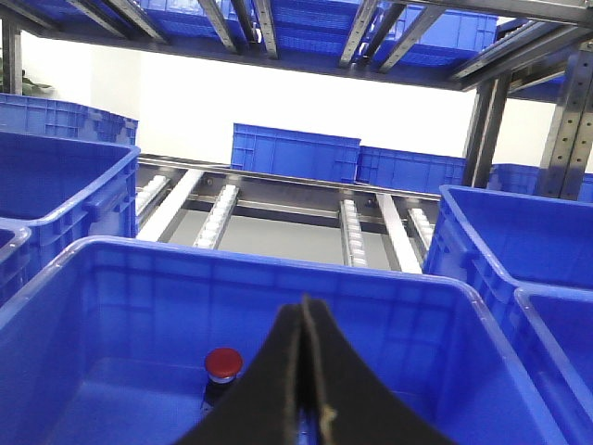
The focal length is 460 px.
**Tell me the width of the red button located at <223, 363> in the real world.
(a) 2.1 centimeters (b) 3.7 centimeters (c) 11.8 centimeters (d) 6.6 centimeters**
(b)

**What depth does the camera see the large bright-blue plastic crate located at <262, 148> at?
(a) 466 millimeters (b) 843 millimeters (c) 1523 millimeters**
(c)

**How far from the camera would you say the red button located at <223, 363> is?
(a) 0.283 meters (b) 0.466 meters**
(b)

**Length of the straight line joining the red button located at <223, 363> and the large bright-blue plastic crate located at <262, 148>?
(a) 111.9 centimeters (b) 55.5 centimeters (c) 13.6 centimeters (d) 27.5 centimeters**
(a)

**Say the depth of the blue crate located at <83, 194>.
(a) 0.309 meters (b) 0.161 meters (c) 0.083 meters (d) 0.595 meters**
(d)

